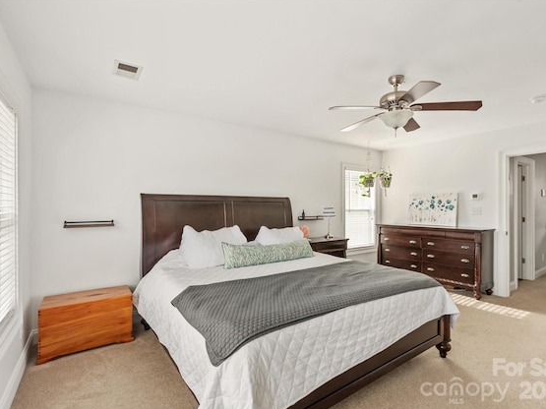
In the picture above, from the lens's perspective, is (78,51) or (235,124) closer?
(78,51)

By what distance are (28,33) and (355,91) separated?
2612 mm

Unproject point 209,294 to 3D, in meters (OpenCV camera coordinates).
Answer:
(-0.45, 0.64, 2.15)

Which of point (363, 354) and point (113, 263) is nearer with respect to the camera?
point (363, 354)

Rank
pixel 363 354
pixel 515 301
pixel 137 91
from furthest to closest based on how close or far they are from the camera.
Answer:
1. pixel 515 301
2. pixel 137 91
3. pixel 363 354

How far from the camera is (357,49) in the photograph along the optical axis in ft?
7.17

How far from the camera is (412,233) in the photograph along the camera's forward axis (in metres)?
4.88

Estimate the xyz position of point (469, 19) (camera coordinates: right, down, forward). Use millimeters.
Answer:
(1207, -1137, 1818)

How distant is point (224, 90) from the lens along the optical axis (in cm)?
299

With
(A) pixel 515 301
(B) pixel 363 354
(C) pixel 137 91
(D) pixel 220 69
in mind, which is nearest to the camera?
(B) pixel 363 354

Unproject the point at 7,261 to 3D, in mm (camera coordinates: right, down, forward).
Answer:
(-1831, 391, 2109)

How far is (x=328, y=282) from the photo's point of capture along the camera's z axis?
8.01ft

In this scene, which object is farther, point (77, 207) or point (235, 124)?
point (235, 124)

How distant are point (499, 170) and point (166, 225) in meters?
4.68

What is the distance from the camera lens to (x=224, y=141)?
13.2 ft

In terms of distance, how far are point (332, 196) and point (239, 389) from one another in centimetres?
407

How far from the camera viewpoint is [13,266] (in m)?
2.25

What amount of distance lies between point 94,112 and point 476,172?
5.24 meters

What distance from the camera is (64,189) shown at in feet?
9.97

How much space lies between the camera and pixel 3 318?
196 cm

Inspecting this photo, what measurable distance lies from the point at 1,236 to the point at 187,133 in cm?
221

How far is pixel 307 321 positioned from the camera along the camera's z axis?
5.70 ft

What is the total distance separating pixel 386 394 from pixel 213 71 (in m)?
2.84
